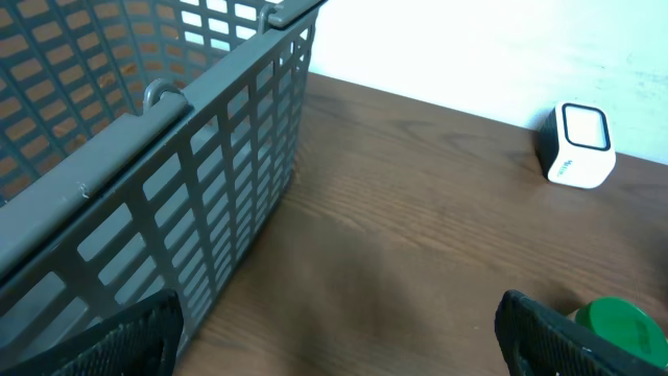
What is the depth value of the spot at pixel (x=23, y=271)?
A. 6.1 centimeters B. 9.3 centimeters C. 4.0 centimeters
B. 9.3 centimeters

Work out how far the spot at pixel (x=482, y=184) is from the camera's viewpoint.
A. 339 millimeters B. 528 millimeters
B. 528 millimeters

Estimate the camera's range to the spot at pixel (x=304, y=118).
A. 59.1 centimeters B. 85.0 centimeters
A. 59.1 centimeters

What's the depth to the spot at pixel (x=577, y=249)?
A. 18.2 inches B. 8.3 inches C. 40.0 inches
A. 18.2 inches

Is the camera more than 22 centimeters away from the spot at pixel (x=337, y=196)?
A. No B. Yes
B. Yes

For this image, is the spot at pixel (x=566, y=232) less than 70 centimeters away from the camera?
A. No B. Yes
B. Yes

